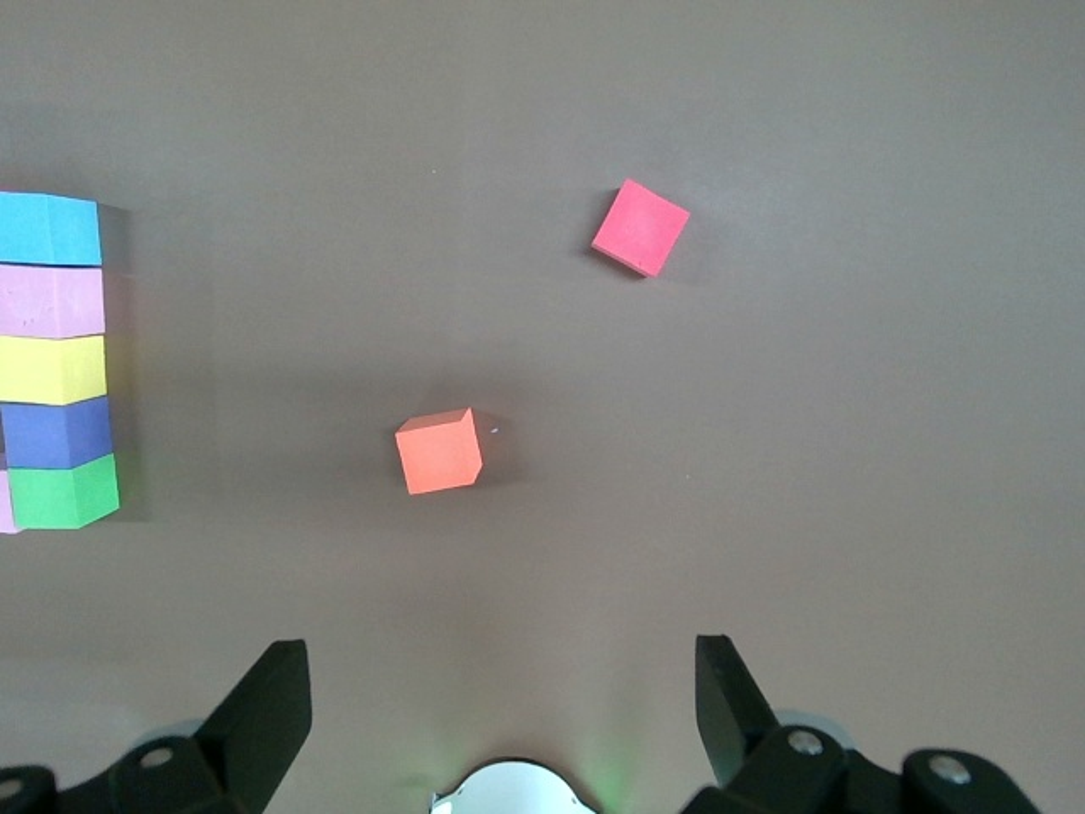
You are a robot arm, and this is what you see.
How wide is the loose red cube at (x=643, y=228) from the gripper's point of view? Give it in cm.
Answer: 6.4
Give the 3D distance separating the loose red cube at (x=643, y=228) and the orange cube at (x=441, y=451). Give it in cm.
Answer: 26.2
